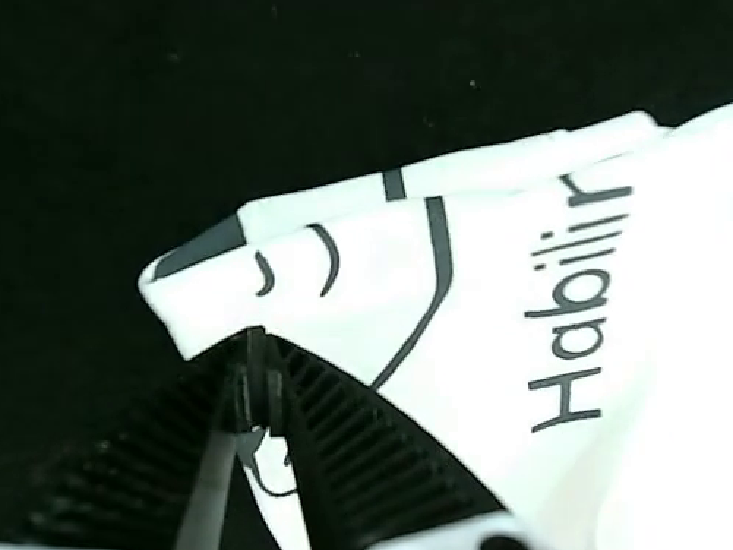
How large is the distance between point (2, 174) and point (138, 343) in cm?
5.5

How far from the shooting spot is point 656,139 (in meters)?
0.173

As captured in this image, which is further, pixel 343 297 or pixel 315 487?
pixel 343 297

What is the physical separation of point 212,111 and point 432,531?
0.364 ft

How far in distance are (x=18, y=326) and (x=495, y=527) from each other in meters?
0.143

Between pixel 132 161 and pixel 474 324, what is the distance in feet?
0.325

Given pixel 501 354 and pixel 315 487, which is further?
pixel 501 354

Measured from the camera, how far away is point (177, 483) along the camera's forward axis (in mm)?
92

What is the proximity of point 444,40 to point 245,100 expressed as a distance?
0.049 meters

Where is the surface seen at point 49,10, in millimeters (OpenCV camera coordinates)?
(-72, -60, 146)

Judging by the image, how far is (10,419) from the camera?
0.603 feet

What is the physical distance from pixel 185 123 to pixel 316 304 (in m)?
0.055

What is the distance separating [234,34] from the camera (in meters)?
0.151

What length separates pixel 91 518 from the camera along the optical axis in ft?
0.276

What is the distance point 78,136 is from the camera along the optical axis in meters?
0.157

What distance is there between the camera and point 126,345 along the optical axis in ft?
0.582

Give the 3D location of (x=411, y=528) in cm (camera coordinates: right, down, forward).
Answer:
(0.6, 3.3, 8.8)

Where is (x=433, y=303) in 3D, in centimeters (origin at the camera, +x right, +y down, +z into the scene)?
(1.8, 0.7, 17.7)

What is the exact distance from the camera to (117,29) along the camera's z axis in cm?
14.9

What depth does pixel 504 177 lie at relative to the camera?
0.170m

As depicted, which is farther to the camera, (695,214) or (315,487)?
(695,214)
